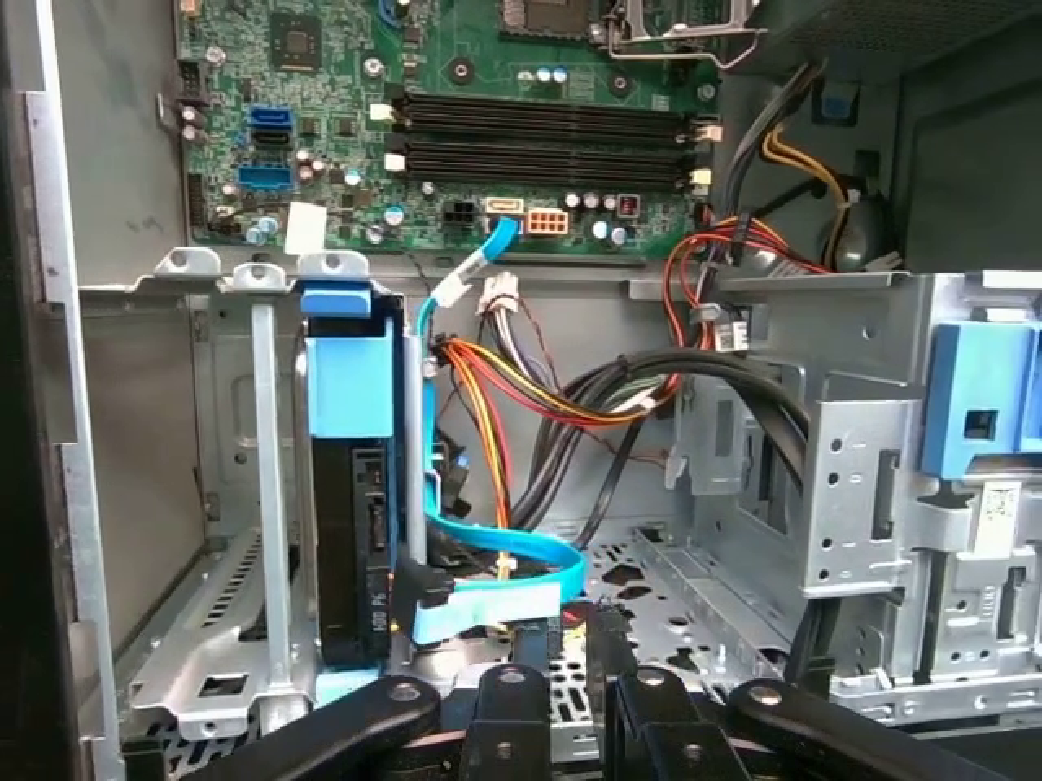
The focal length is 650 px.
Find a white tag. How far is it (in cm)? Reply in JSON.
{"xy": [305, 226], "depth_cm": 24.2}
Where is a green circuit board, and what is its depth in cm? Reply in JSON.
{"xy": [328, 61], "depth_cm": 28.1}
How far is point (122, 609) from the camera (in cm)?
20.4
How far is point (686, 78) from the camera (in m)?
0.306
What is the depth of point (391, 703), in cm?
10.2
